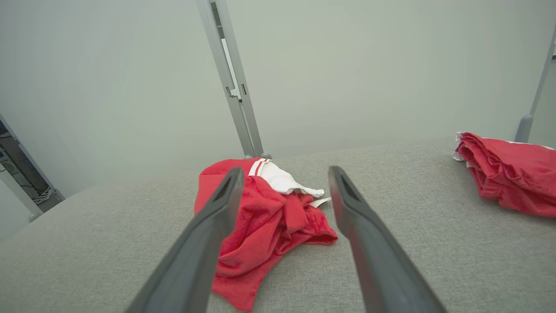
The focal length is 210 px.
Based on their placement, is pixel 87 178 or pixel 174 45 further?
pixel 87 178

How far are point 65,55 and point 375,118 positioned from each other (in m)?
1.080

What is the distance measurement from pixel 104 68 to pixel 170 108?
250mm

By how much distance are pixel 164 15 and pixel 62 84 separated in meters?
0.486

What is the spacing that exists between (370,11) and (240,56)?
39.5 centimetres

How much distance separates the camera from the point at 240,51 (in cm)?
66.2

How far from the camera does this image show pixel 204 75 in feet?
2.310

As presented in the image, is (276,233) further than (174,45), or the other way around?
(174,45)

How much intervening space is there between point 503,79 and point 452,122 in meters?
0.193

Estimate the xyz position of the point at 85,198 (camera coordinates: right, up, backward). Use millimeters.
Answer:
(-463, -104, -503)

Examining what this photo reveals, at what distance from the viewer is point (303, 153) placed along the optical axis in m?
0.804

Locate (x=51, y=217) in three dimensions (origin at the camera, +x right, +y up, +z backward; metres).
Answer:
(-0.507, -0.138, -0.456)

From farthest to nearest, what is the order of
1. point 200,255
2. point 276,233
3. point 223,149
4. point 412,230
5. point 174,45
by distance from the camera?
point 223,149 → point 174,45 → point 412,230 → point 276,233 → point 200,255

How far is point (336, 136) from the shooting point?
30.03 inches

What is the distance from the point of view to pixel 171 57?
2.244ft

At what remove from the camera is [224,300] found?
0.216 meters

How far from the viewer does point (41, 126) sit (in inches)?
32.63

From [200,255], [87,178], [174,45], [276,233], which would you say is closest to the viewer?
[200,255]

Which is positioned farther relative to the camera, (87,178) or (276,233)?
(87,178)

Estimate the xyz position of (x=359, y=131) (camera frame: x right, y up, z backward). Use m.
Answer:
(0.289, 0.084, -0.748)

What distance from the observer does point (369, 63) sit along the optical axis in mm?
646

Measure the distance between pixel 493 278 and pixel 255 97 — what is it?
2.226 feet

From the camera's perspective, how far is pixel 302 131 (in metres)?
0.765
